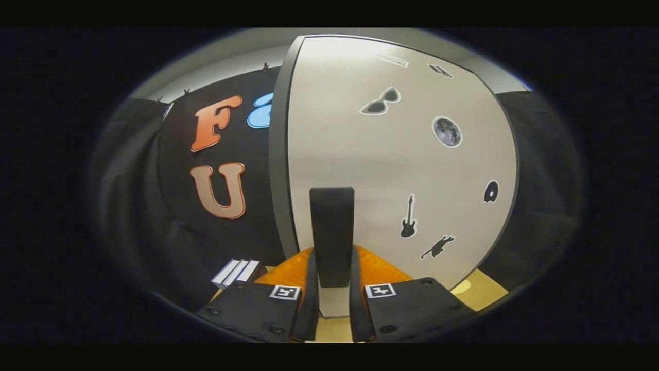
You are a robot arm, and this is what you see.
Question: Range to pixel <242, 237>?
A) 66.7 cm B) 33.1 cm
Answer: A)

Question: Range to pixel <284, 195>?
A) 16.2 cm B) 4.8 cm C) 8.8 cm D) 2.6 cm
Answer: A)

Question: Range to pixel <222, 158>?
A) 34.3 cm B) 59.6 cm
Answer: B)

